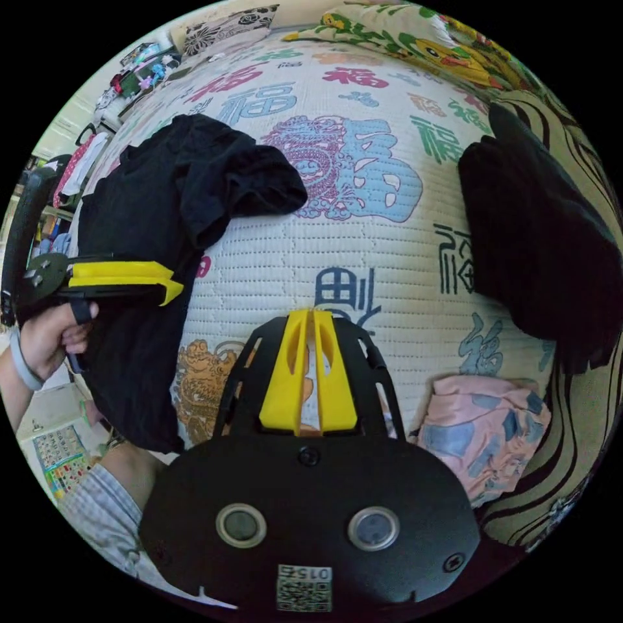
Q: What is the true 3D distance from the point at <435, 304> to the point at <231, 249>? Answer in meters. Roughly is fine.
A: 0.21
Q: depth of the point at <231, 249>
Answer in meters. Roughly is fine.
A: 0.17
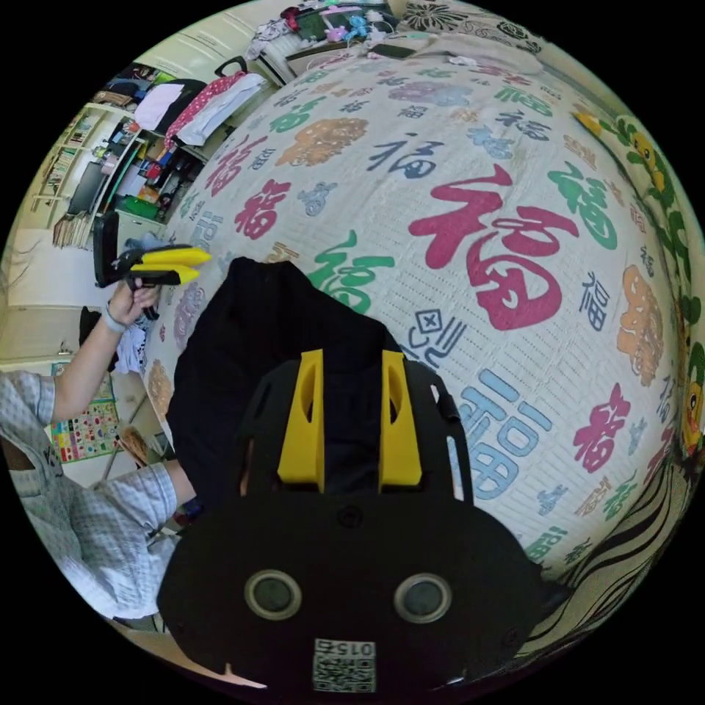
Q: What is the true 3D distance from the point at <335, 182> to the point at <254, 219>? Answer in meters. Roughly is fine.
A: 0.17
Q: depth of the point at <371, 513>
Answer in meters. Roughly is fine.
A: 0.04
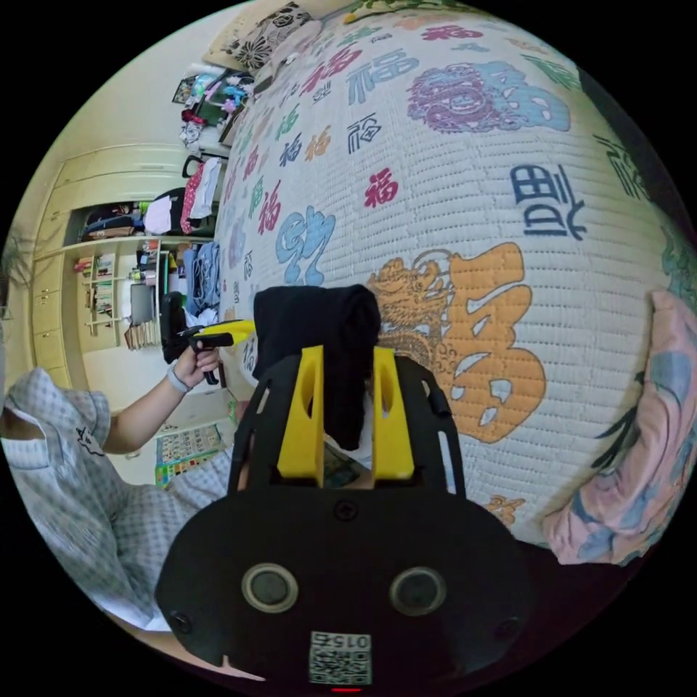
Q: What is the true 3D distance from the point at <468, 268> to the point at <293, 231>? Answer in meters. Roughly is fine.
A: 0.28
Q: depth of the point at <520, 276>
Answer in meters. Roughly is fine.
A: 0.11
